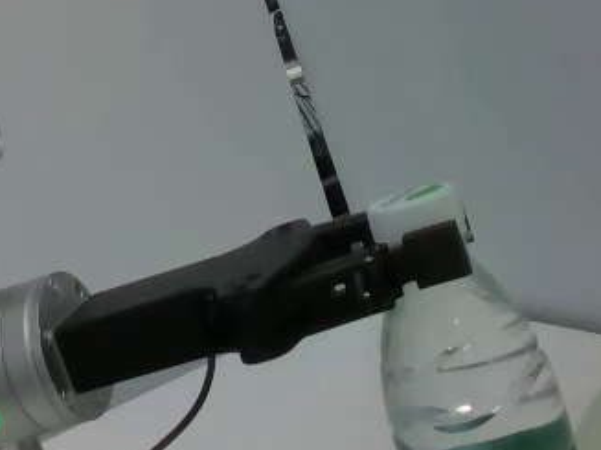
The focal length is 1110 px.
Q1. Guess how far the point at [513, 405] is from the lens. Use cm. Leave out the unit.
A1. 37.1

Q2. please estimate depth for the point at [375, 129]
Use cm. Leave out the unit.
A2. 87.3

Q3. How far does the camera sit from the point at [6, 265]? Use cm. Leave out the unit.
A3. 84.8

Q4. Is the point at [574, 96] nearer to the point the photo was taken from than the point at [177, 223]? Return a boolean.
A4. True

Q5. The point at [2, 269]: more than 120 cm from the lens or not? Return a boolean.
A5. False

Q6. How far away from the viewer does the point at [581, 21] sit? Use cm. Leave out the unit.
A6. 62.8

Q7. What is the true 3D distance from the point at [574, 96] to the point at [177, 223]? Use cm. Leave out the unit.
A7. 36.7

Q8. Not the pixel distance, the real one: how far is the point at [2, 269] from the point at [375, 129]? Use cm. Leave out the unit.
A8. 30.7

